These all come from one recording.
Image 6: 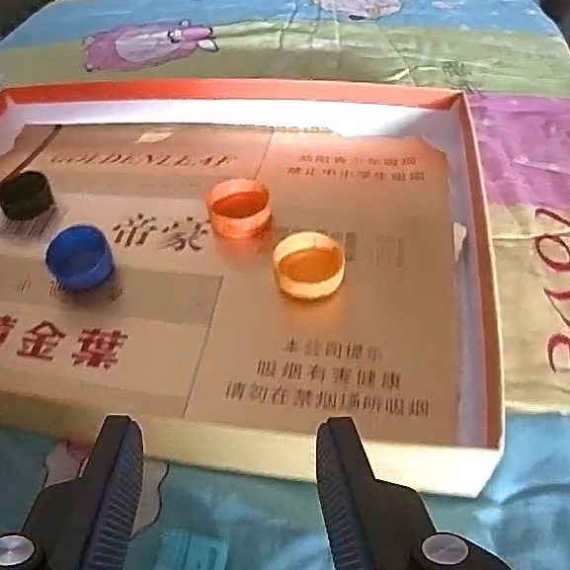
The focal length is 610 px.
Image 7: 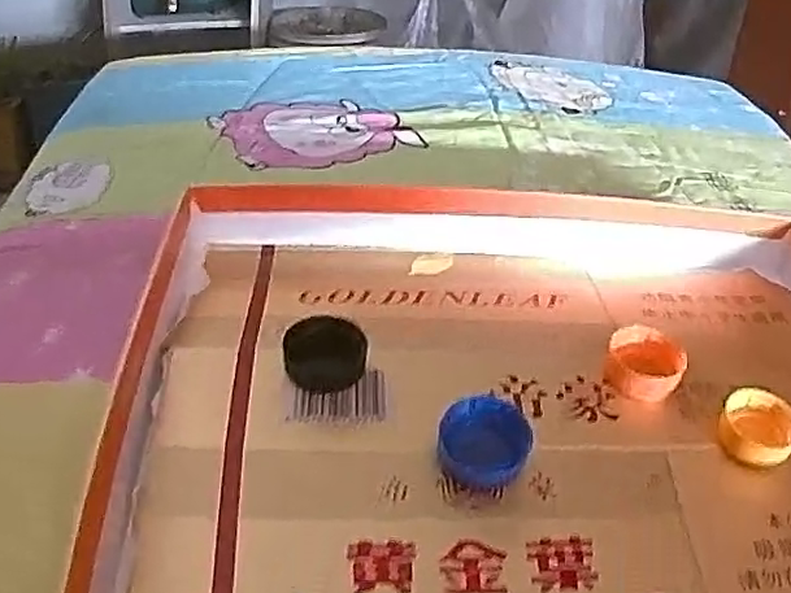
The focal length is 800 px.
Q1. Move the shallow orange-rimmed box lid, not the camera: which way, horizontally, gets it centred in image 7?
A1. right

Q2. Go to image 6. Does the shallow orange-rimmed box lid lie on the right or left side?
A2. right

